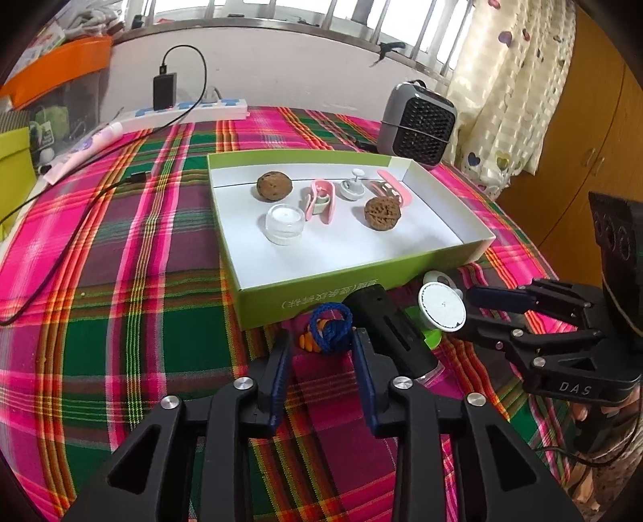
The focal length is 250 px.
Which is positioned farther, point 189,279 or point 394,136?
point 394,136

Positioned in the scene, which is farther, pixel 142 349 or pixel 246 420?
pixel 142 349

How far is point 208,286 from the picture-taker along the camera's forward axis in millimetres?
138

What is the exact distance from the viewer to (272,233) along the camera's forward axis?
16.6 cm

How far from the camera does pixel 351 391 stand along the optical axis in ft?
0.388

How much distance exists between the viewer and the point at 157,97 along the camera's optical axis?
0.871 ft

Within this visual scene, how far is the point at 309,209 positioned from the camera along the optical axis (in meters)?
0.187

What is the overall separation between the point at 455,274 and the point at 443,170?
317mm

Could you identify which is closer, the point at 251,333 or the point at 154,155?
the point at 251,333

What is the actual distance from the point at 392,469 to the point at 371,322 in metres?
0.082

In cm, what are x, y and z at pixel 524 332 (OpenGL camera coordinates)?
(11.8, -3.5, -10.5)

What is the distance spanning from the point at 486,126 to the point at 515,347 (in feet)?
2.644

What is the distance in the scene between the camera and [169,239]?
0.153m

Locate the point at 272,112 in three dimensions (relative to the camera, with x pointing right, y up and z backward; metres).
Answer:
(-0.098, 0.320, -0.413)

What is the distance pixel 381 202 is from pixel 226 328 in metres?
0.151

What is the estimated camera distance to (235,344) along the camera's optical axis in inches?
4.75

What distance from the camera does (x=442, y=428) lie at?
62 millimetres

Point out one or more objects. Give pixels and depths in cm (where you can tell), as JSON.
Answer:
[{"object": "bright barred window", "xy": [281, 12]}, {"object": "counter", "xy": [120, 321], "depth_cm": 10.7}]
